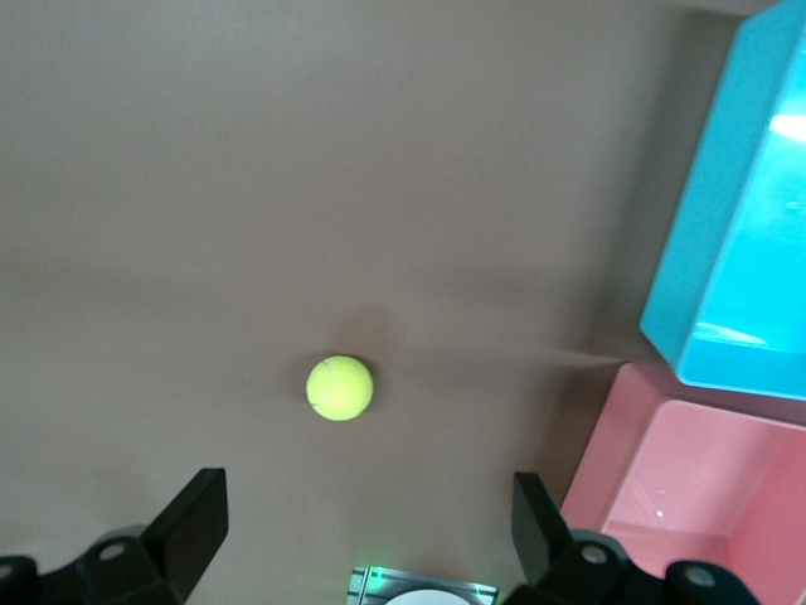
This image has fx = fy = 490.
What's the approach-axis offset to the tennis ball seen at 340,377 from the fingertips? Give it in cm. Just the number.
Answer:
26.3
For the tennis ball seen at 340,377, what's the left/right correction for the gripper? Give it in cm. Just the number. Positive means right.
Answer:
-4.4
Is the blue bin seen at 723,318 on the gripper's right or left side?
Answer:
right
After a 20 cm push forward along its pointing axis, is the end effector still shy of the blue bin seen at 723,318? Yes or no?
Answer:
Yes
In the wrist camera's image, what's the vertical gap between the blue bin seen at 723,318 and the gripper's pointing direction? Give it in cm. Just the number. Use signs: + is down.
Answer:
-1.1
